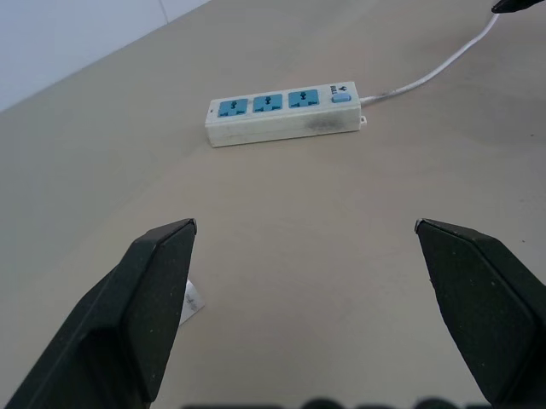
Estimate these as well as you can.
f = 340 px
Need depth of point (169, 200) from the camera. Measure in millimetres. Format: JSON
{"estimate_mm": 351}
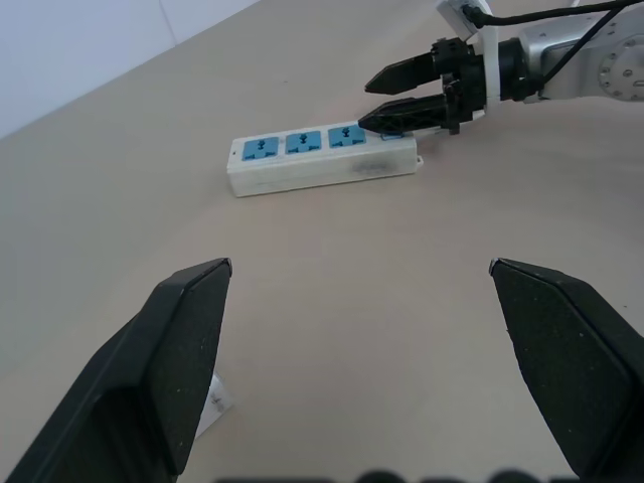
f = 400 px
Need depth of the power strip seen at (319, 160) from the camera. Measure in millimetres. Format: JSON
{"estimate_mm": 360}
